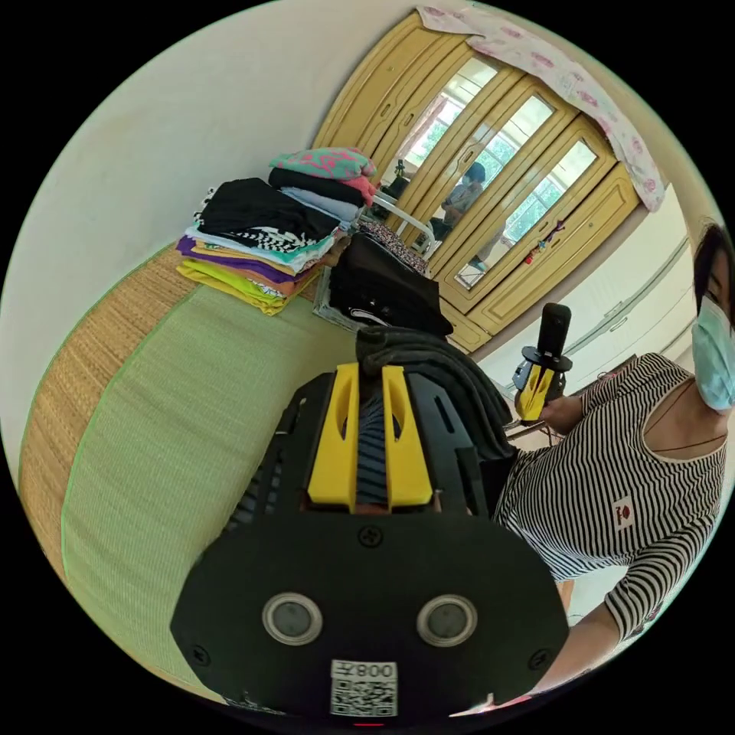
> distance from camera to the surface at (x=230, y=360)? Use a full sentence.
Seen from the camera, the surface at (x=230, y=360) lies at a depth of 53.2 cm.
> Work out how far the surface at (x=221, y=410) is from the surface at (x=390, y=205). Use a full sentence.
The distance from the surface at (x=221, y=410) to the surface at (x=390, y=205) is 151.1 cm.
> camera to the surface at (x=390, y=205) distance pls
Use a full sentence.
The camera is separated from the surface at (x=390, y=205) by 118.3 cm.
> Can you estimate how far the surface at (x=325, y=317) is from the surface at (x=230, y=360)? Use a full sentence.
Between the surface at (x=230, y=360) and the surface at (x=325, y=317), the distance is 36.7 cm.
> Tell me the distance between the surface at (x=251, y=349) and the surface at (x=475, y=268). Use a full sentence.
Going straight from the surface at (x=251, y=349) to the surface at (x=475, y=268) covers 183.1 cm.
